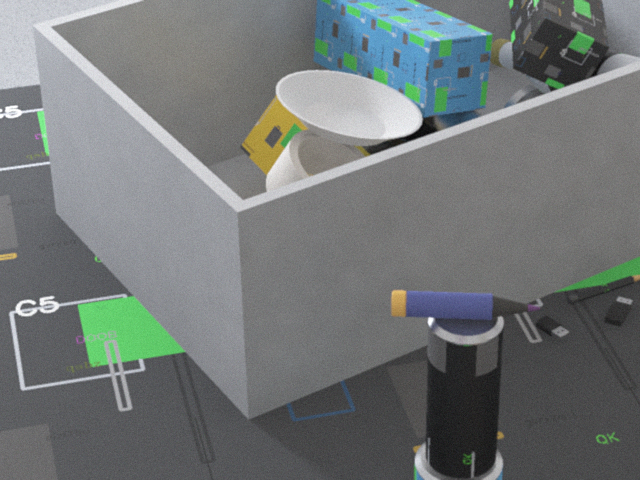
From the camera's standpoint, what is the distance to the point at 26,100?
1.99 meters

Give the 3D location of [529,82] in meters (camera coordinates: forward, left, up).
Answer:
(1.995, -0.246, 0.185)

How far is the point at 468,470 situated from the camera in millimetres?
1248

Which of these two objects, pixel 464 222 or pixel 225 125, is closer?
pixel 464 222

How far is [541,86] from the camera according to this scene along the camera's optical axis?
1782mm

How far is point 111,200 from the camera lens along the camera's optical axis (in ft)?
5.35

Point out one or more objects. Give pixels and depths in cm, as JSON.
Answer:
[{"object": "box", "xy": [558, 39], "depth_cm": 164.6}]

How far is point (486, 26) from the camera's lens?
6.500 feet

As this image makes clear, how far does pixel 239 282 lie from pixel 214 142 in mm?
442

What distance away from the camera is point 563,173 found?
1.58 m

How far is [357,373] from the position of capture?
155.6 centimetres

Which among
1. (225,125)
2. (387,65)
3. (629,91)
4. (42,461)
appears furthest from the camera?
(225,125)

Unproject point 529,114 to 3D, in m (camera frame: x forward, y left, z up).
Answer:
(1.516, -0.187, 0.112)

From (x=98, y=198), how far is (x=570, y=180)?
1.496 feet

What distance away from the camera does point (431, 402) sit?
1230 mm

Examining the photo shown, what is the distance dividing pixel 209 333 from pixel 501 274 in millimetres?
285

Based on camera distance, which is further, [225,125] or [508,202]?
[225,125]

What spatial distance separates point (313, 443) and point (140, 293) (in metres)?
0.27
